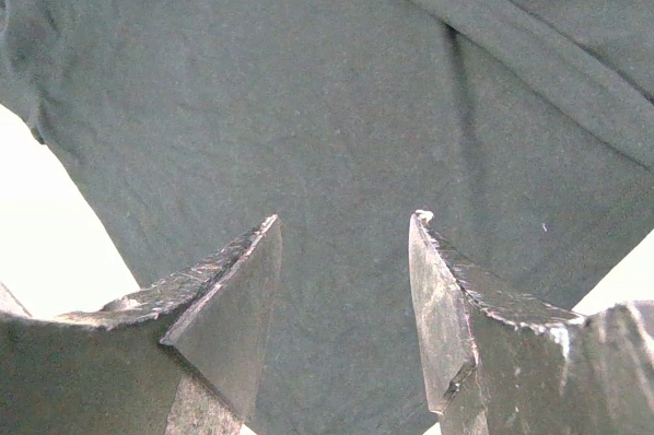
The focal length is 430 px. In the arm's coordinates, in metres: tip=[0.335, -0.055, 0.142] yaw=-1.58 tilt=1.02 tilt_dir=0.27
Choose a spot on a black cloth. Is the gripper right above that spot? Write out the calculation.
Black cloth: pixel (341, 73)
Going straight down, the gripper lands at: (437, 220)
Gap right in the picture: about -0.066 m
Gap up in the picture: about 0.102 m
Picture right, in the arm's axes = (cos(yaw), sin(yaw)) = (cos(-1.58), sin(-1.58)) = (-0.009, -1.000)
Picture up, in the arm's axes = (-sin(yaw), cos(yaw)) = (1.000, -0.009)
Move = gap right * picture right + gap up * picture up = -0.066 * (-0.009, -1.000) + 0.102 * (1.000, -0.009) = (0.103, 0.065) m
New position = tip + move = (0.335, -0.055) + (0.103, 0.065) = (0.438, 0.010) m
Length of the move = sqrt(0.103^2 + 0.065^2) = 0.122 m
Lined up (within 0.02 m)? 0.122 >= 0.02, so no
